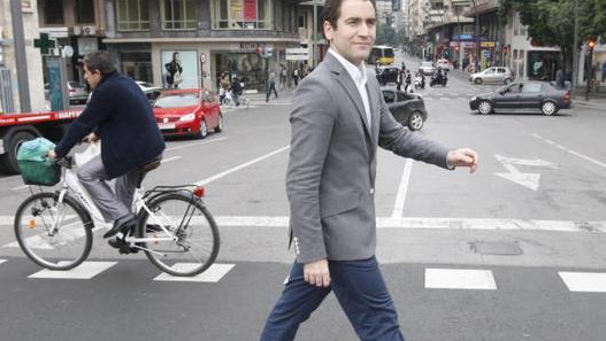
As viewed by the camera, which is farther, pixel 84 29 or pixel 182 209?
pixel 84 29

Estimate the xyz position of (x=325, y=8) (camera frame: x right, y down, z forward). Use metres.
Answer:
(0.10, -0.70, 3.27)

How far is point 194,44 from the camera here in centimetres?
4798

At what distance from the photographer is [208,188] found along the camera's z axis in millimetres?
11070

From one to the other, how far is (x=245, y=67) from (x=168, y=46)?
5.01 metres

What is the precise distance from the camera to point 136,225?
20.7 feet

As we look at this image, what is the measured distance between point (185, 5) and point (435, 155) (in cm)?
4595

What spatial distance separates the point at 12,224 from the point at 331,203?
21.4 feet

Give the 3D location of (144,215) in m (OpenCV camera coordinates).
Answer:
(-1.32, 0.38, 6.28)

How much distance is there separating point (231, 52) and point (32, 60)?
70.6 ft

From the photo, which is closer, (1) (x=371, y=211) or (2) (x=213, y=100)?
(1) (x=371, y=211)

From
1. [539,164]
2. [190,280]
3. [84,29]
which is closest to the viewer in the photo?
[190,280]

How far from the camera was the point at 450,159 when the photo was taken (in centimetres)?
351

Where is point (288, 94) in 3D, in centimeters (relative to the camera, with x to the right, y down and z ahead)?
(-97, -506, 5019)

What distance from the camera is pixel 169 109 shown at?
20765 mm

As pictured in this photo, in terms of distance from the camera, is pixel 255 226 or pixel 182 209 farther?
pixel 255 226

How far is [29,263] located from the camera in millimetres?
6777

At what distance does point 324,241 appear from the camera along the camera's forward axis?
3193 millimetres

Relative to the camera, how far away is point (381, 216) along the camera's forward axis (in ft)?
28.6

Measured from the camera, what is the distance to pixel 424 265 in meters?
6.40

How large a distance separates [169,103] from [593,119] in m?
15.2

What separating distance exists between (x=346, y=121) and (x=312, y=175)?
279 millimetres

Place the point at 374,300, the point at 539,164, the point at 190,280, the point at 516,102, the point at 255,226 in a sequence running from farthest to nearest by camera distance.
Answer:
the point at 516,102, the point at 539,164, the point at 255,226, the point at 190,280, the point at 374,300
